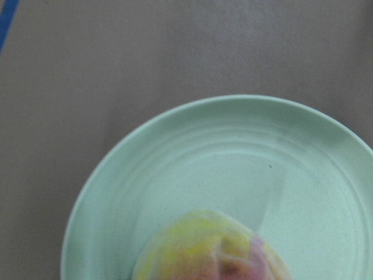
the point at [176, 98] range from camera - 20.8 centimeters
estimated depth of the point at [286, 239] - 20.4 centimeters
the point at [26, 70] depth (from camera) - 20.5 centimeters
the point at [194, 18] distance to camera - 20.7 centimeters
